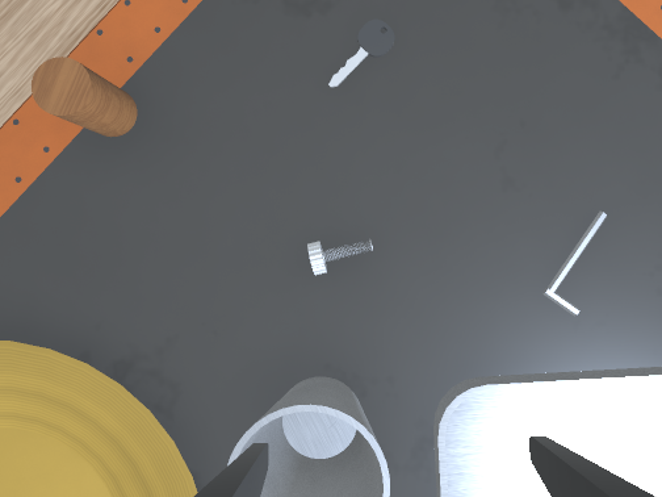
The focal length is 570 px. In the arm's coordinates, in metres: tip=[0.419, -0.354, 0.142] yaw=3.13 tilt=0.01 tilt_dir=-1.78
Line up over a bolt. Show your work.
Bolt: pixel (332, 254)
Where the gripper would land: (373, 326)
Error right in the picture ≈ -0.025 m
Error up in the picture ≈ 0.045 m
Picture right, in the arm's axes = (cos(yaw), sin(yaw)) = (cos(3.13), sin(3.13)) = (-1.000, 0.012)
Picture up, in the arm's axes = (-sin(yaw), cos(yaw)) = (-0.012, -1.000)
Move = error right · picture right + error up · picture up = -0.025 · (-1.000, 0.012) + 0.045 · (-0.012, -1.000) = (0.024, -0.045) m
New position = tip + move = (0.419, -0.354) + (0.024, -0.045) = (0.443, -0.399) m
Distance to move = √(0.024² + (-0.045)²) = 0.051 m
Already lined up (within 0.02 m)? 0.051 ≥ 0.02, so no
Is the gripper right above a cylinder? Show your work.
Cylinder: pixel (83, 97)
Where the gripper would land: (373, 326)
Error right in the picture ≈ -0.146 m
Error up in the picture ≈ 0.125 m
Picture right, in the arm's axes = (cos(yaw), sin(yaw)) = (cos(3.13), sin(3.13)) = (-1.000, 0.012)
Picture up, in the arm's axes = (-sin(yaw), cos(yaw)) = (-0.012, -1.000)
Move = error right · picture right + error up · picture up = -0.146 · (-1.000, 0.012) + 0.125 · (-0.012, -1.000) = (0.144, -0.127) m
New position = tip + move = (0.419, -0.354) + (0.144, -0.127) = (0.563, -0.481) m
Distance to move = √(0.144² + (-0.127)²) = 0.192 m
Lined up (within 0.02 m)? 0.192 ≥ 0.02, so no
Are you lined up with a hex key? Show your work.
Hex key: pixel (570, 263)
Where the gripper would land: (373, 326)
Error right in the picture ≈ 0.120 m
Error up in the picture ≈ 0.036 m
Picture right, in the arm's axes = (cos(yaw), sin(yaw)) = (cos(3.13), sin(3.13)) = (-1.000, 0.012)
Picture up, in the arm's axes = (-sin(yaw), cos(yaw)) = (-0.012, -1.000)
Move = error right · picture right + error up · picture up = 0.120 · (-1.000, 0.012) + 0.036 · (-0.012, -1.000) = (-0.120, -0.035) m
New position = tip + move = (0.419, -0.354) + (-0.120, -0.035) = (0.299, -0.389) m
Distance to move = √((-0.120)² + (-0.035)²) = 0.125 m
Lined up (within 0.02 m)? 0.125 ≥ 0.02, so no
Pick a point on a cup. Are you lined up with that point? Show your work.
Cup: pixel (318, 466)
Where the gripper would land: (373, 326)
Error right in the picture ≈ -0.034 m
Error up in the picture ≈ -0.079 m
Picture right, in the arm's axes = (cos(yaw), sin(yaw)) = (cos(3.13), sin(3.13)) = (-1.000, 0.012)
Picture up, in the arm's axes = (-sin(yaw), cos(yaw)) = (-0.012, -1.000)
Move = error right · picture right + error up · picture up = -0.034 · (-1.000, 0.012) + (-0.079) · (-0.012, -1.000) = (0.035, 0.079) m
New position = tip + move = (0.419, -0.354) + (0.035, 0.079) = (0.454, -0.275) m
Distance to move = √(0.035² + 0.079²) = 0.086 m
Lined up (within 0.02 m)? 0.086 ≥ 0.02, so no
